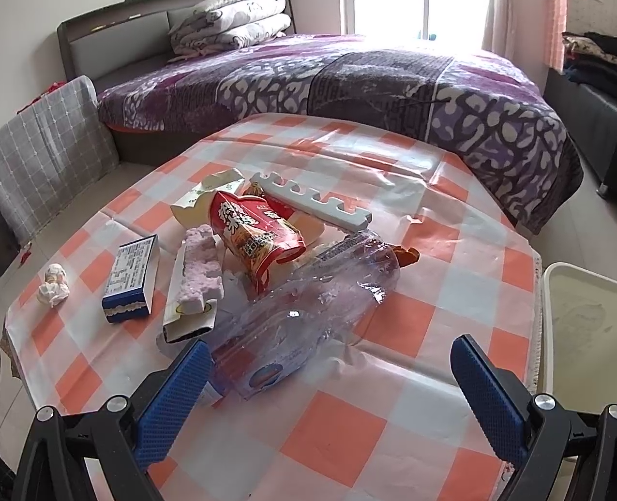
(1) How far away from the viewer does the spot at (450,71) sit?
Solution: 22.6 inches
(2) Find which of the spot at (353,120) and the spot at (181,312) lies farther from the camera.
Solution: The spot at (353,120)
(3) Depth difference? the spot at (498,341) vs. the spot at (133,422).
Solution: 5.6 inches
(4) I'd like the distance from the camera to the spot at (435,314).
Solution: 9.3 inches
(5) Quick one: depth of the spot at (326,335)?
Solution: 8.9 inches
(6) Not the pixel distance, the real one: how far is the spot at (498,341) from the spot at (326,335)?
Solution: 5.8 inches
